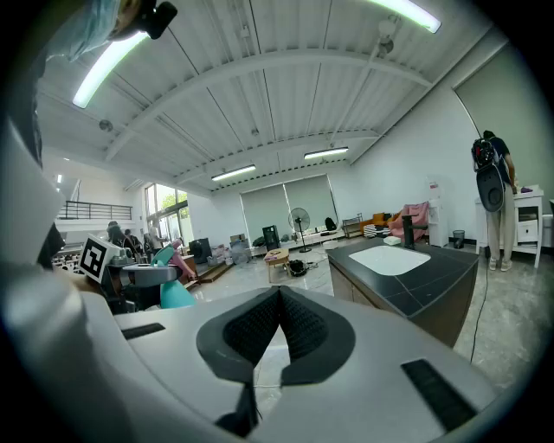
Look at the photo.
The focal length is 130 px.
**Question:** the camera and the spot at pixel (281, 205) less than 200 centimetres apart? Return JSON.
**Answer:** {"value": false}

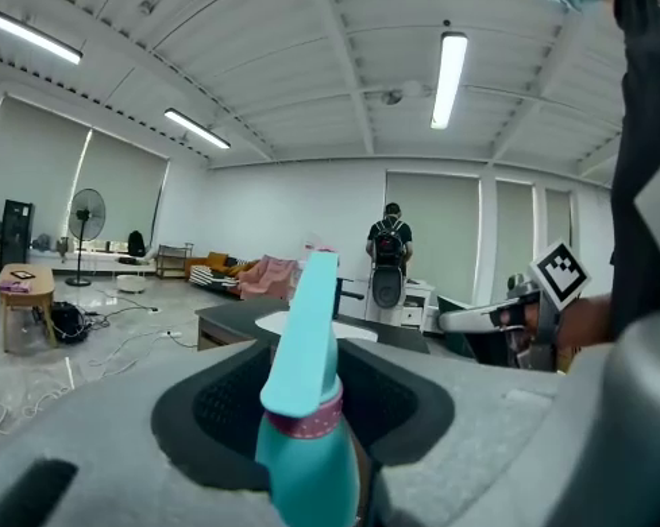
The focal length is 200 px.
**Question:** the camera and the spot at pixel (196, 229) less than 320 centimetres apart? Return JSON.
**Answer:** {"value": false}

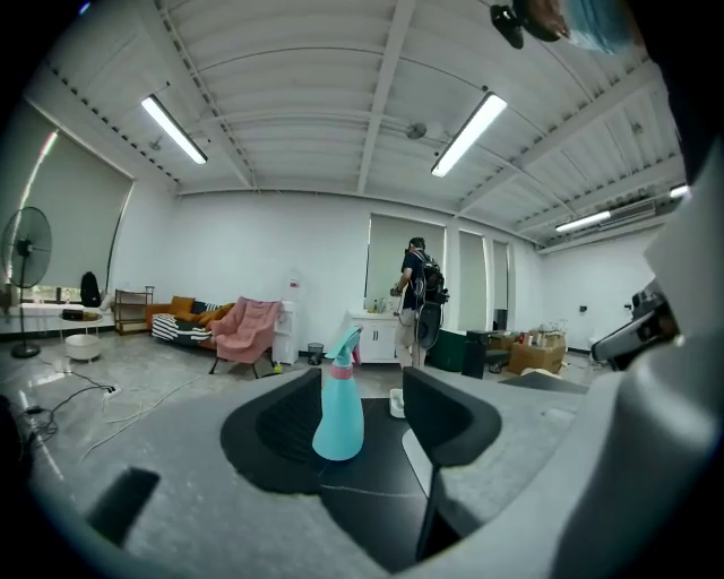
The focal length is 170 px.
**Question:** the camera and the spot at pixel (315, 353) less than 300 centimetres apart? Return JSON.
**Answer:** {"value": true}

